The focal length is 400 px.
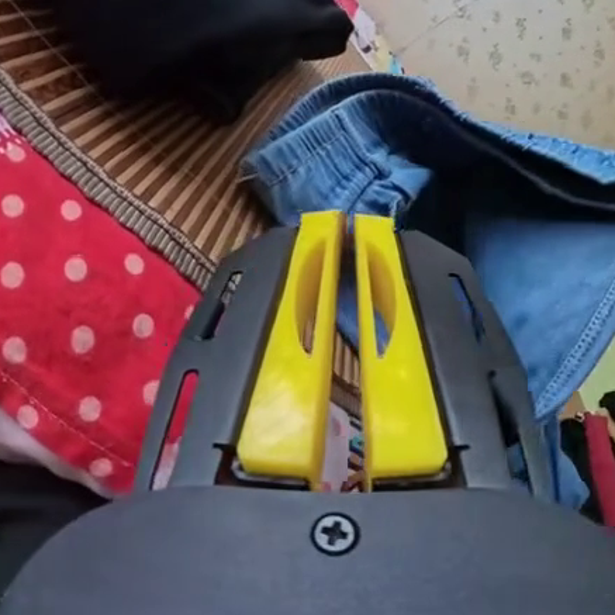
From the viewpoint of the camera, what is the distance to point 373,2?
120.2 cm

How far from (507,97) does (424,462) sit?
1.80 m

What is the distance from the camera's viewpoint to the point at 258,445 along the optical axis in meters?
0.07

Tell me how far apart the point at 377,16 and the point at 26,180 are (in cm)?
159.1

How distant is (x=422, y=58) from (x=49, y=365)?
167.3 centimetres

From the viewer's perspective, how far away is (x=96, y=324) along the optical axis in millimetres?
132

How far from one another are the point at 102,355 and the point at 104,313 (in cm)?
1.5

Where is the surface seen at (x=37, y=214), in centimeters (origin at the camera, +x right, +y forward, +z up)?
(-9.8, 12.3, 2.8)

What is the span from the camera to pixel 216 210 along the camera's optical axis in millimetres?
198

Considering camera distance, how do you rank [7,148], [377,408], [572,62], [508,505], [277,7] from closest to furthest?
[508,505]
[377,408]
[7,148]
[277,7]
[572,62]

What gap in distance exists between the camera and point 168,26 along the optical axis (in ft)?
0.46

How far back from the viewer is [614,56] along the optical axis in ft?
3.69

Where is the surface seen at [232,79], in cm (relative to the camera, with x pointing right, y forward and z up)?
(-4.9, 21.6, 13.7)

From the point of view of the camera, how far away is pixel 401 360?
0.267ft

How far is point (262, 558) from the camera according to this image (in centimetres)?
5.2

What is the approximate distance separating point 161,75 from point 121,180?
54mm

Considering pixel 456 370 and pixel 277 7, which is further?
pixel 277 7

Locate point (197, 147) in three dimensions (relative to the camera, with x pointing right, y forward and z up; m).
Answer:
(-0.065, 0.210, 0.088)

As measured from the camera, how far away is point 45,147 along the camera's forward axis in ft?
0.44

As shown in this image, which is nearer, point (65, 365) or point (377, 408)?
point (377, 408)

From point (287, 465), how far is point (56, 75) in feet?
0.63

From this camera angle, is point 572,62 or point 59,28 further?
point 572,62

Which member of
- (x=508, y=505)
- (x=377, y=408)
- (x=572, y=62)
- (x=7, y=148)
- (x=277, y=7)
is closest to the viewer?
(x=508, y=505)
